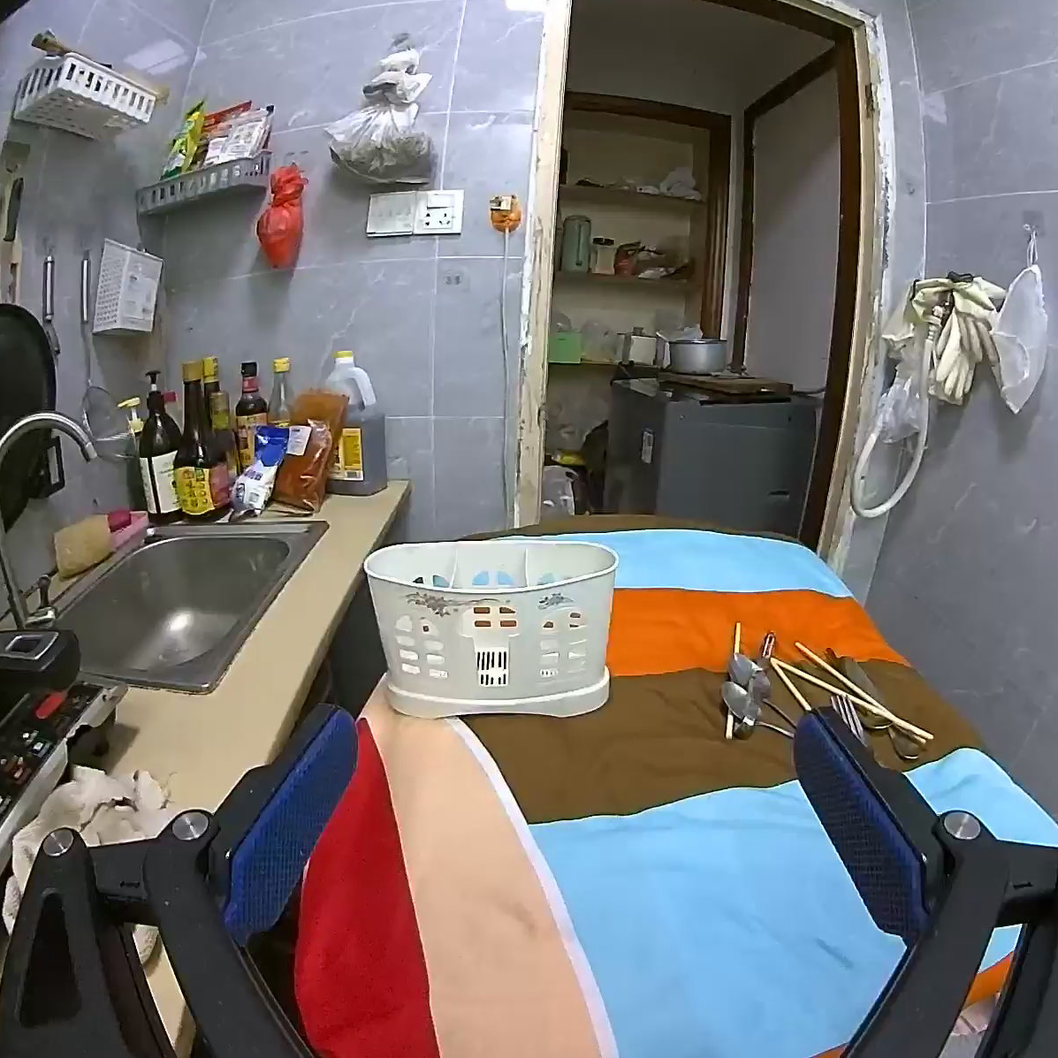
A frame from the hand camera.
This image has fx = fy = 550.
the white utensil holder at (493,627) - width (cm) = 17.5
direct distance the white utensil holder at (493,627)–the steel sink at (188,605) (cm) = 66.9
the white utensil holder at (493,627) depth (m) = 0.377
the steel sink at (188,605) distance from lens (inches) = 28.4
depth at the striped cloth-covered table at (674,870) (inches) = 11.3
